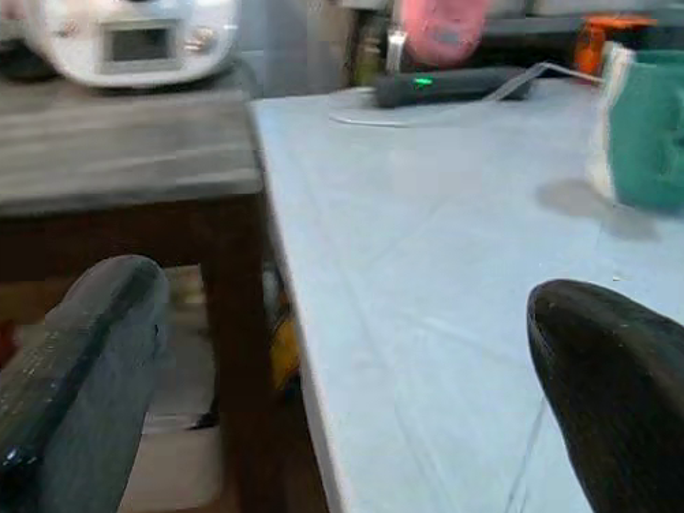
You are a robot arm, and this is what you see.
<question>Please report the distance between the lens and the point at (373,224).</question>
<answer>36.3 cm</answer>
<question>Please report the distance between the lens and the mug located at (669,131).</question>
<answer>33.2 cm</answer>
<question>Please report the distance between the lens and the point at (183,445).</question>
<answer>87.5 cm</answer>
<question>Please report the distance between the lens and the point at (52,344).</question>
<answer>6.7 cm</answer>
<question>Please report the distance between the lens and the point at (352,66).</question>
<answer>96.2 cm</answer>
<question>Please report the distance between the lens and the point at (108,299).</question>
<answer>7.7 cm</answer>
